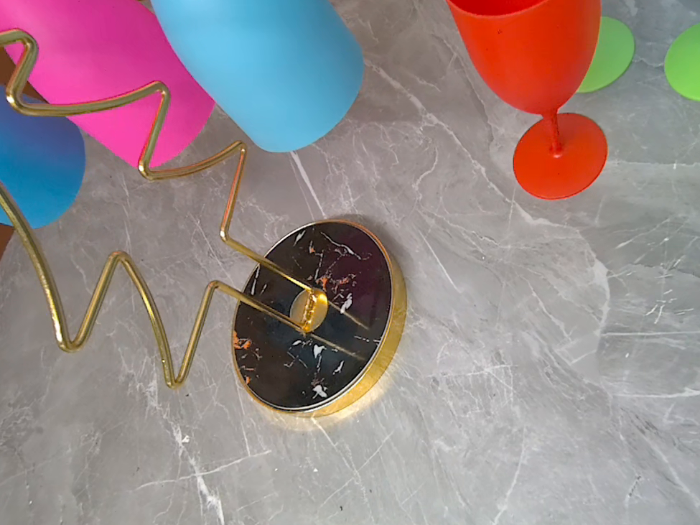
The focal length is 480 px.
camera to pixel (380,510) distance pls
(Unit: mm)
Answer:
336
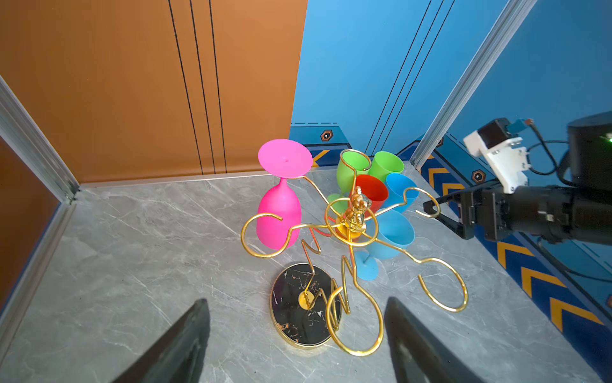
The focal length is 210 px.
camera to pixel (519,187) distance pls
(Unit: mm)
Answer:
282
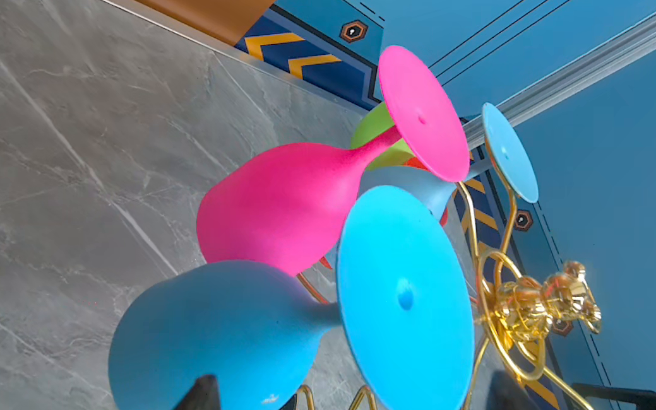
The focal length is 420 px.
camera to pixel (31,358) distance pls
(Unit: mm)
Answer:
336
